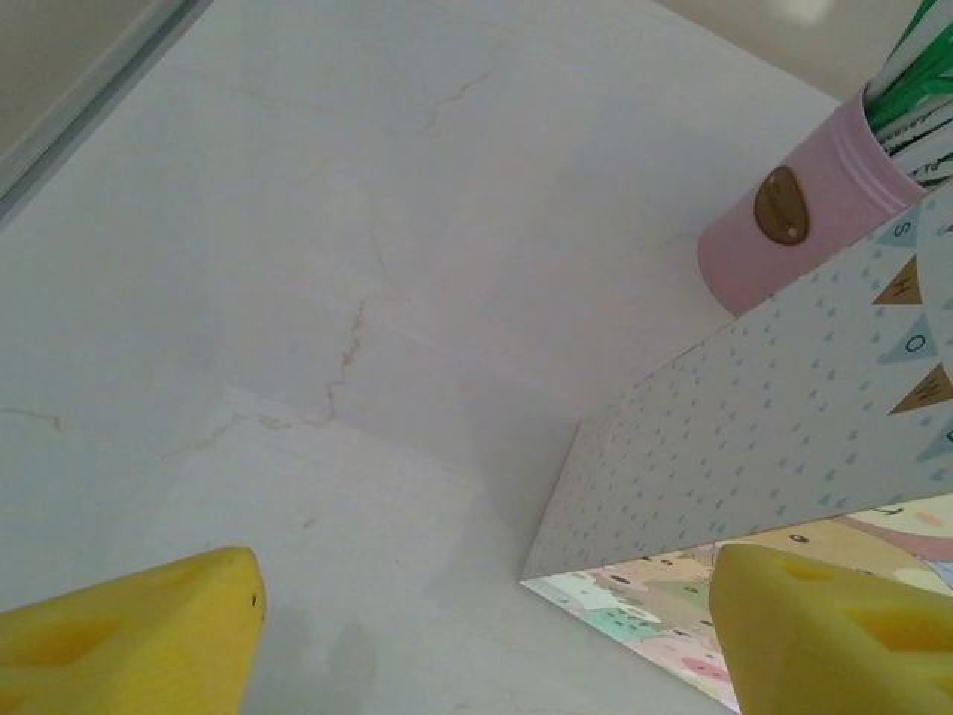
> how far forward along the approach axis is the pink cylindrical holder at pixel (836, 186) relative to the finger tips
296 millimetres
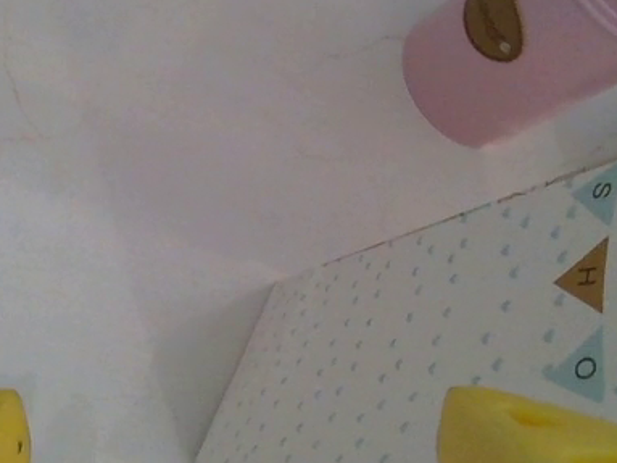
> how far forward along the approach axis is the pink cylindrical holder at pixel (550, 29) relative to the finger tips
263 millimetres
